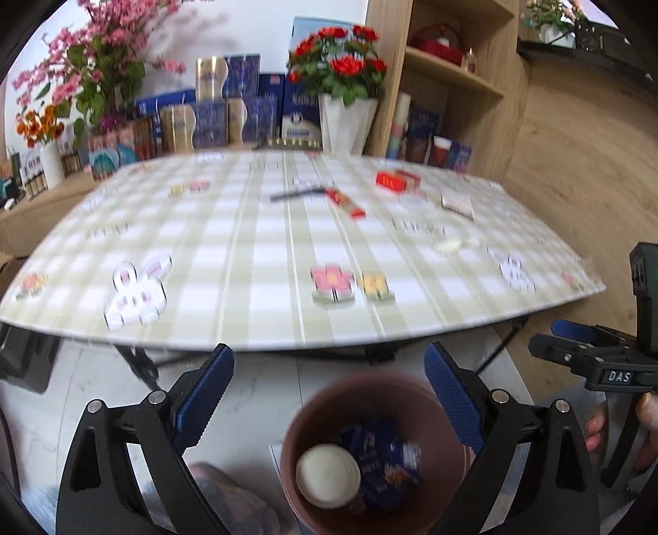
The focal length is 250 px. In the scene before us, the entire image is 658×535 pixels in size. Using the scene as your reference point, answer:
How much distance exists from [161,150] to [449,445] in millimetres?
1126

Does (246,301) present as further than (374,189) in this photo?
No

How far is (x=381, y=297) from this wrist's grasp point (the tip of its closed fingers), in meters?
0.11

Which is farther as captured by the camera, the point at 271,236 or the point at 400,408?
the point at 400,408

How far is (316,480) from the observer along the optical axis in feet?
0.79

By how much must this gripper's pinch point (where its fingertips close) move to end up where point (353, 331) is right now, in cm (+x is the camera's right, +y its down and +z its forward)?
(2.1, 1.1, 6.8)

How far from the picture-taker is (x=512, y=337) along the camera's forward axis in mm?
515

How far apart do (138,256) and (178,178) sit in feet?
0.83

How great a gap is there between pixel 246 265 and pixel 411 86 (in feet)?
3.40

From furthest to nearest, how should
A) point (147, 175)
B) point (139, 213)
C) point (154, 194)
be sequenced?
point (147, 175) → point (154, 194) → point (139, 213)

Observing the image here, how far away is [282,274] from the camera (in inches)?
9.42

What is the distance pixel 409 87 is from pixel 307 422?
1.14 meters

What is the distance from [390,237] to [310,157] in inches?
14.11

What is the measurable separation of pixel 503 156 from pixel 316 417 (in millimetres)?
993

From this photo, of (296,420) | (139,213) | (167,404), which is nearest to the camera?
(167,404)

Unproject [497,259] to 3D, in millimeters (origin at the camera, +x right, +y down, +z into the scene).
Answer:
(257, -22, 320)

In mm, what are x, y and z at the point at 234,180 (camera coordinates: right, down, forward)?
(-167, -167, 410)

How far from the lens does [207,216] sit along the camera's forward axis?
12.08 inches

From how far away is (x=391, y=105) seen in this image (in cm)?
57.0

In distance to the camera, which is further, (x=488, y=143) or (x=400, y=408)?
(x=488, y=143)

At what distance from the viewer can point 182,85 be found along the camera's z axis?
66.4 cm

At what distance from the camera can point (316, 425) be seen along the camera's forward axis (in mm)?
305

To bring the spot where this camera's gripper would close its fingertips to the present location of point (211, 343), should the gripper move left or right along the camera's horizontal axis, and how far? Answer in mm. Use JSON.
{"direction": "left", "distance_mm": 86}

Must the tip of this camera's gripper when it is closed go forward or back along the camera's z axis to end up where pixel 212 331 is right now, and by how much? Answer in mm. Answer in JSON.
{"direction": "forward", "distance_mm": 49}

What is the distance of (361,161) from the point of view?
58.2 centimetres

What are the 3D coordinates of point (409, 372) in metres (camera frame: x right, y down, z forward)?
(0.252, 0.301, 0.705)

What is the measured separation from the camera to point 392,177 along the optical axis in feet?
1.46
